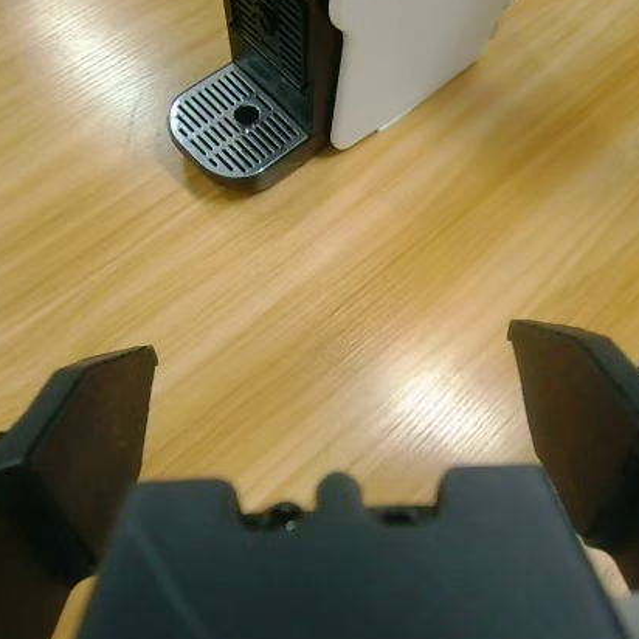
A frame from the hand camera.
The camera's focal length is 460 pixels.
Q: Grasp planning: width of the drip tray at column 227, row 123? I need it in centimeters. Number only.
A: 8.5
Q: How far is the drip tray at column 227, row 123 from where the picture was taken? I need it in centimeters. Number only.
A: 32.4
